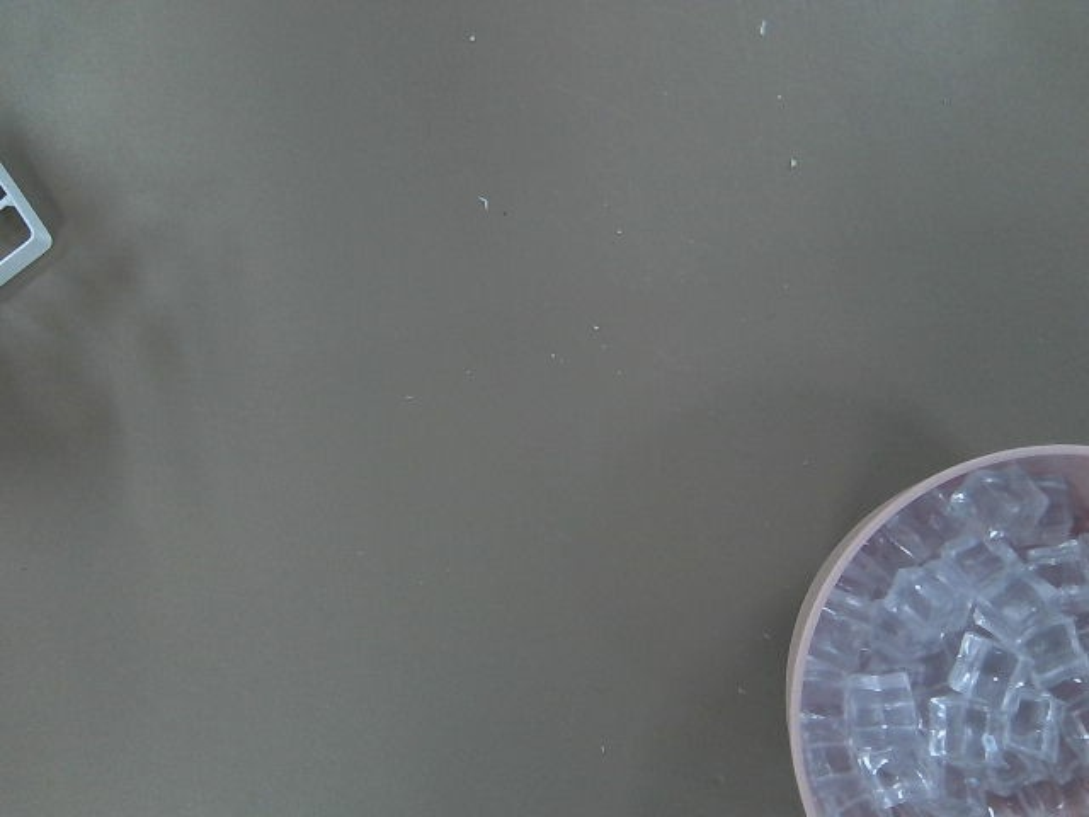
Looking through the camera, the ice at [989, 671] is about 30.9 centimetres away.
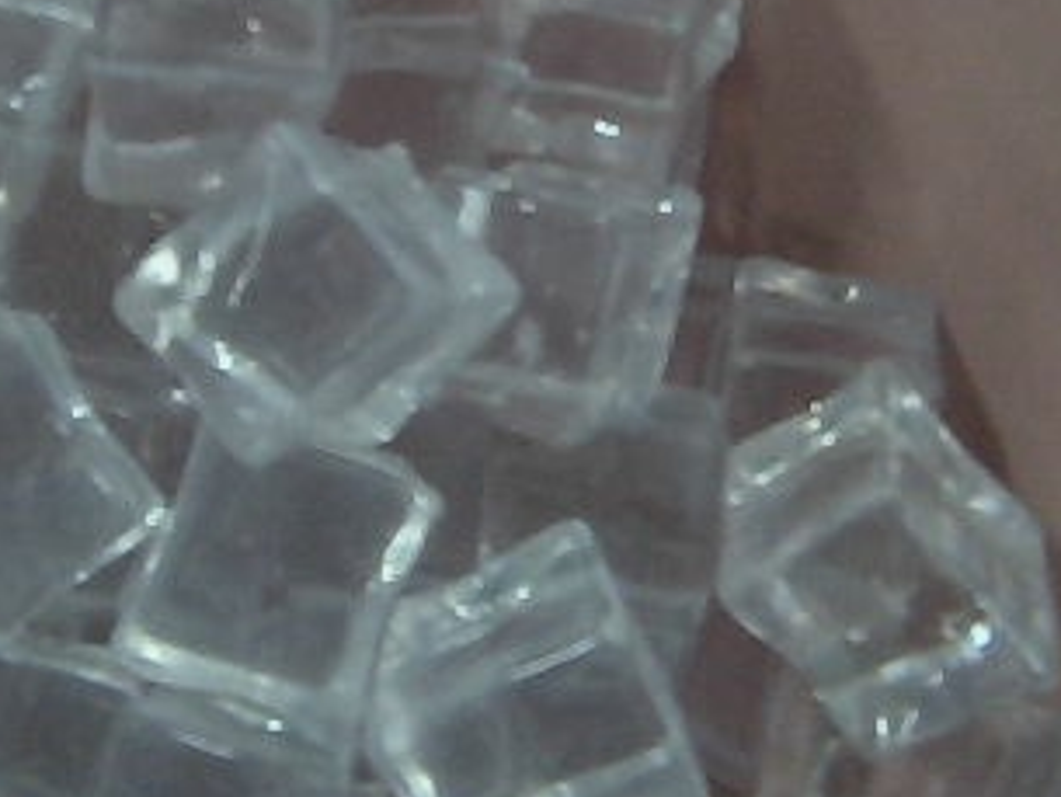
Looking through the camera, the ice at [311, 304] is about 14.4 centimetres away.
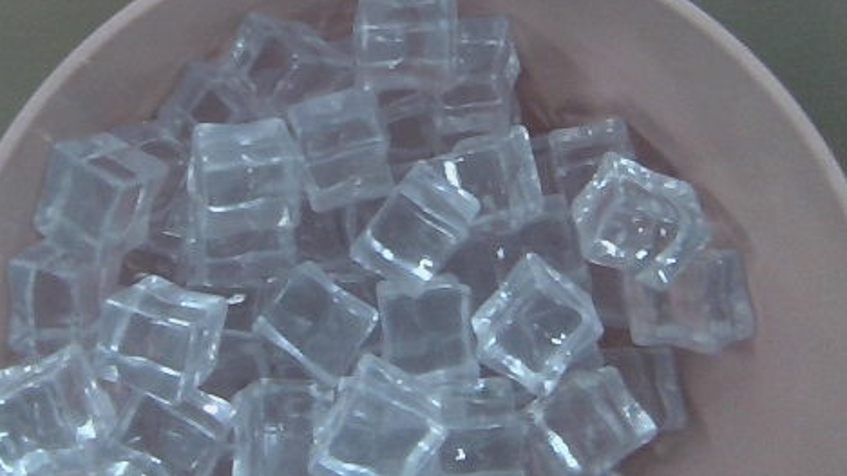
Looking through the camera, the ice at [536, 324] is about 20.8 centimetres away.
